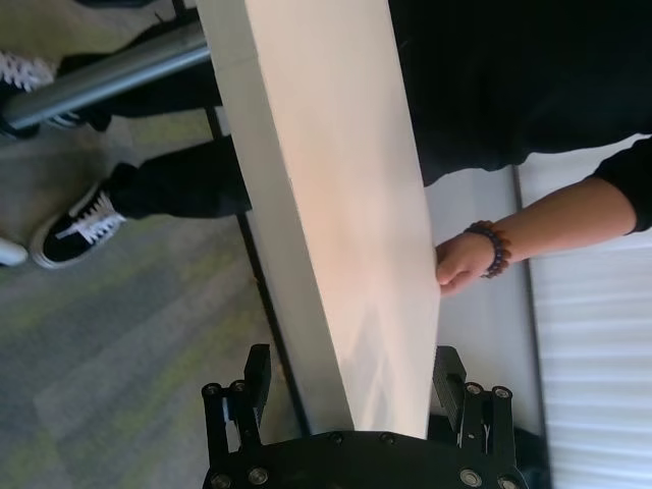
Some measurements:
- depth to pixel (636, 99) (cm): 50.1
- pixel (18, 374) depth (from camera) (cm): 76.3
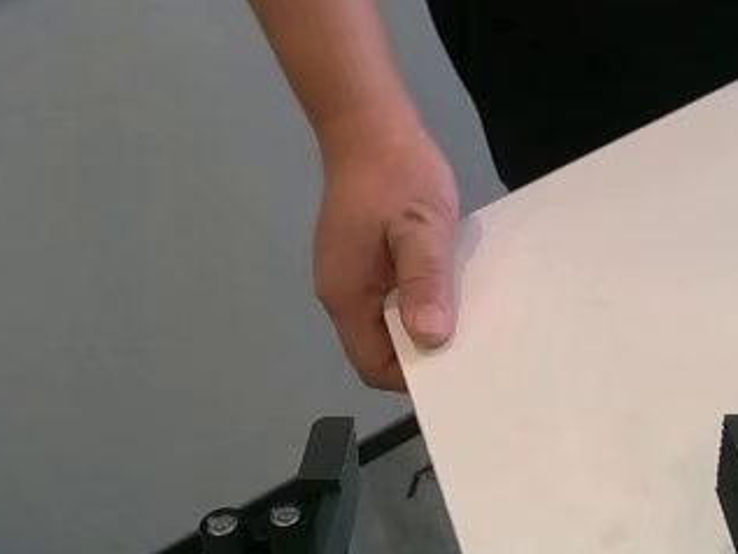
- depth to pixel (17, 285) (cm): 129.9
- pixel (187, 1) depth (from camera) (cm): 116.2
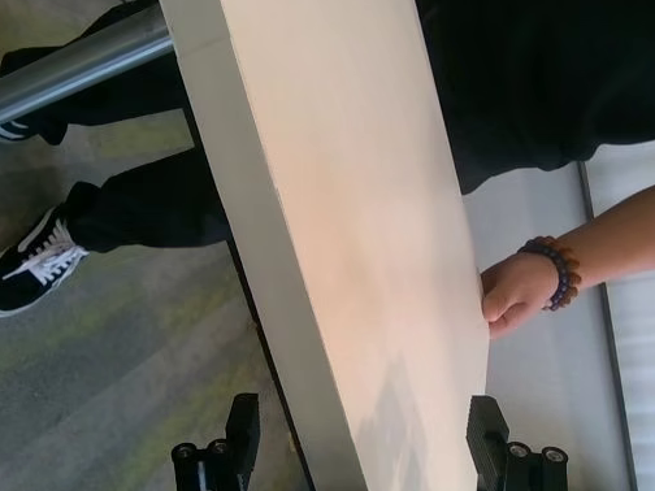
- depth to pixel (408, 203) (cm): 27.2
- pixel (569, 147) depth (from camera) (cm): 59.1
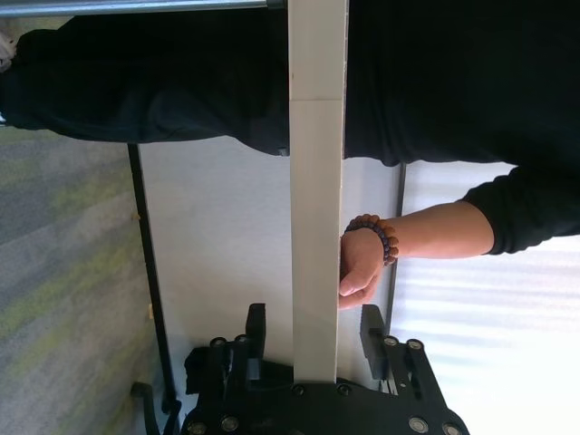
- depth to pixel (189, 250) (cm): 144.7
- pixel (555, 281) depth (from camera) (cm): 123.2
